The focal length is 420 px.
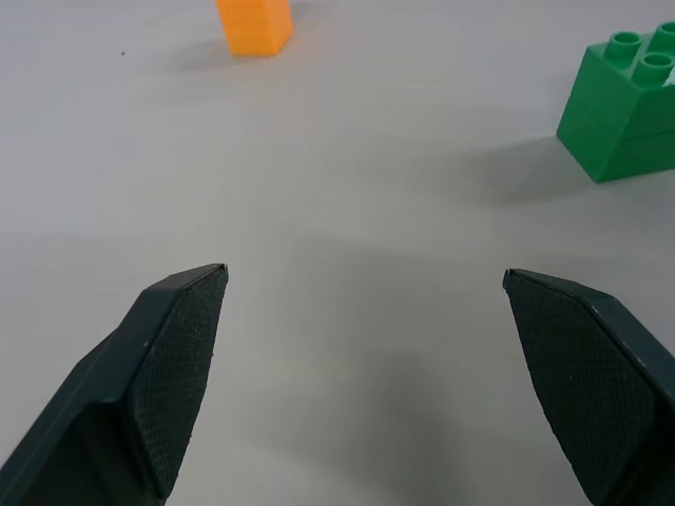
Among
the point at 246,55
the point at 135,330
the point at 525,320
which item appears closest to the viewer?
the point at 135,330

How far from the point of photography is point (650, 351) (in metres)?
0.063

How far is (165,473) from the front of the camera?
0.218ft

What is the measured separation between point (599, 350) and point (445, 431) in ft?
0.160

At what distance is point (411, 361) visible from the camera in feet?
0.377

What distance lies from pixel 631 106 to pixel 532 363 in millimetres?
102

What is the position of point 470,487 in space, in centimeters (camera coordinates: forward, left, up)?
(9.4, -3.0, -5.3)

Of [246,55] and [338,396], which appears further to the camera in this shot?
[246,55]

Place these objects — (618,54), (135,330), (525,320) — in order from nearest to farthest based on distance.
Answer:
(135,330), (525,320), (618,54)

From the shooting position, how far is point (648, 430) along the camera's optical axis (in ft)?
0.190

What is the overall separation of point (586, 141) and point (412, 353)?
0.372ft

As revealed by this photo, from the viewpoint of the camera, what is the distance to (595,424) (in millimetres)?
68

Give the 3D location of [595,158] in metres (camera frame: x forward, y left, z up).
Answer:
(0.157, -0.098, 0.037)

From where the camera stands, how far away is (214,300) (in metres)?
0.094

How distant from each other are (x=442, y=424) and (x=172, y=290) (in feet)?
0.242

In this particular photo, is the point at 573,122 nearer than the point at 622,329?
No

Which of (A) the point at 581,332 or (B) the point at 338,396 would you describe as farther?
(B) the point at 338,396

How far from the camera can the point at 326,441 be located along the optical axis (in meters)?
0.107

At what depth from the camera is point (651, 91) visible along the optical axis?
0.131m

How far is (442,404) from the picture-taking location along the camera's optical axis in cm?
10.7

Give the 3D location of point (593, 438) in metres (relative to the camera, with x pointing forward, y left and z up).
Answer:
(0.068, -0.042, -0.030)

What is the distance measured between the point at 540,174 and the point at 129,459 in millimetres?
163

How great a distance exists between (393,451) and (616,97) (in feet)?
0.452
